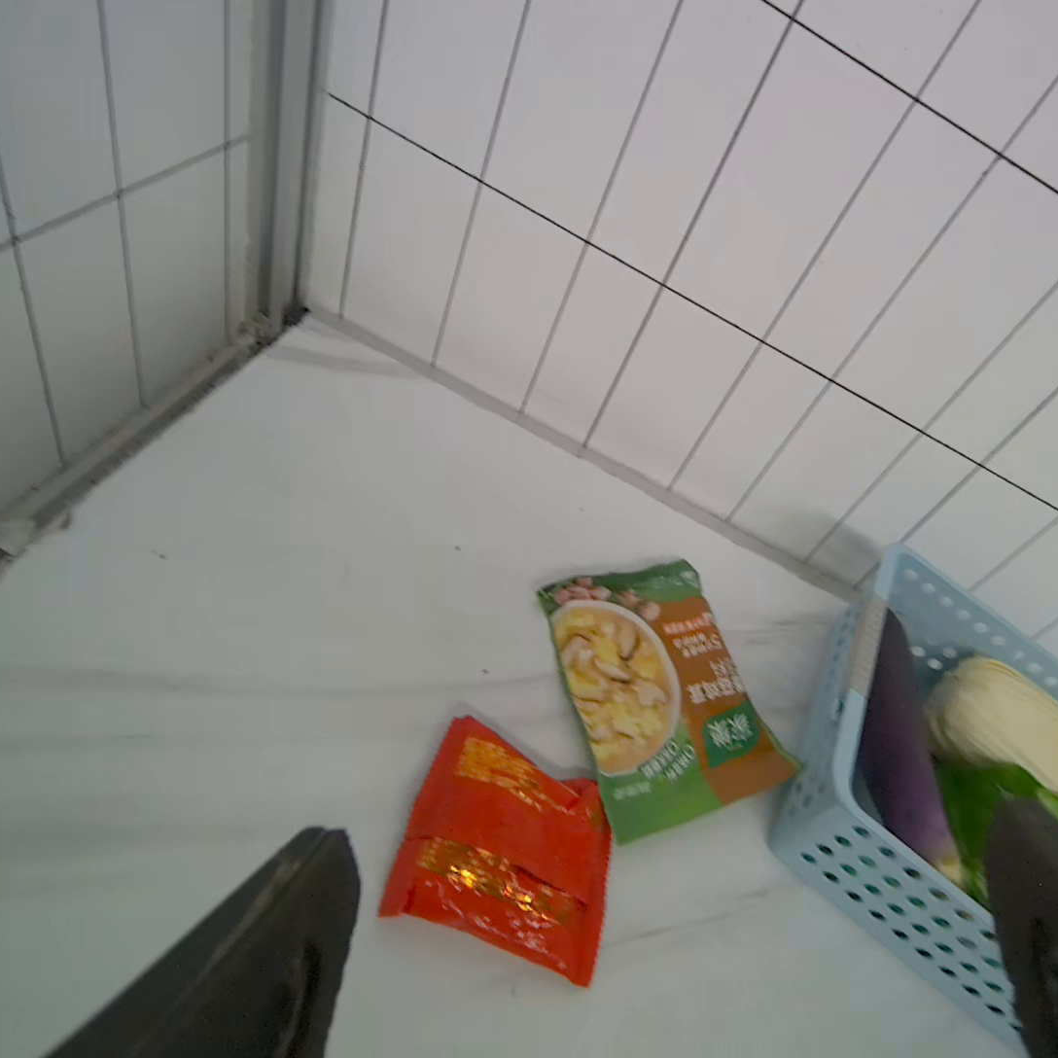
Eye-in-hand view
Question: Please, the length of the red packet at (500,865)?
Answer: about 9.4 centimeters

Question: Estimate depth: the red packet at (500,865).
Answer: about 28.4 centimeters

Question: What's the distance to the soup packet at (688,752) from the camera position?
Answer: about 36.8 centimeters

